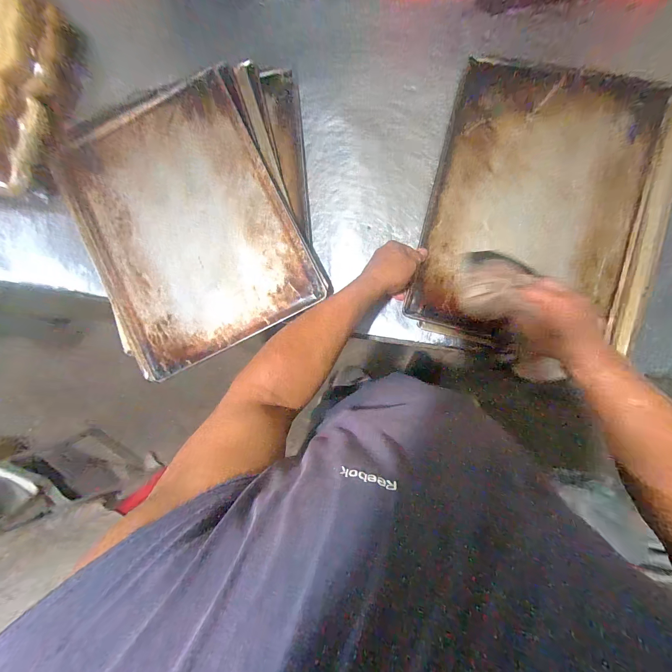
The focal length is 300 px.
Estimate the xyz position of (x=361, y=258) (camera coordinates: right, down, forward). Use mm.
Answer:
(45, -139, 527)

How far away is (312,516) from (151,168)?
0.619 m

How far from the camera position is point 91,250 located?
20.53 inches

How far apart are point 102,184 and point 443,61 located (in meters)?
0.635

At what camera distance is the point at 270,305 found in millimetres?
498

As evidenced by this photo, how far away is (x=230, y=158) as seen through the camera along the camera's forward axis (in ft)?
1.680

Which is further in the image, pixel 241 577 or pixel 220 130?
pixel 220 130

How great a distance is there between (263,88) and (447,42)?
0.331 m

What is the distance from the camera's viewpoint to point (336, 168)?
531 millimetres

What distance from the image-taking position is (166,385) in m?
0.498

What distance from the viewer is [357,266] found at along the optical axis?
526 mm

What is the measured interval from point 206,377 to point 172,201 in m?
0.318

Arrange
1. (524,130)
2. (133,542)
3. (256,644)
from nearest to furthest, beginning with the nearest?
(256,644), (133,542), (524,130)

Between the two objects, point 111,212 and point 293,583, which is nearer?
point 293,583

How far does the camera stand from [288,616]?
13.6 centimetres

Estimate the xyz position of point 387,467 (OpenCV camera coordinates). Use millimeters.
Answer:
(40, 102, 228)

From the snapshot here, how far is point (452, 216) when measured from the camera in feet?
1.639

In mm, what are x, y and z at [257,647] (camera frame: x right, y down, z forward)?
(-34, 134, 127)

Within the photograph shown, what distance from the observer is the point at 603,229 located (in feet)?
1.573

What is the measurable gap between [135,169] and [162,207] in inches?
3.22

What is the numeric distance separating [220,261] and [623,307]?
66.9 cm

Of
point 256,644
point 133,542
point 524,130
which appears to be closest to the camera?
point 256,644

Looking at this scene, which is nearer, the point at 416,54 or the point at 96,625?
the point at 96,625
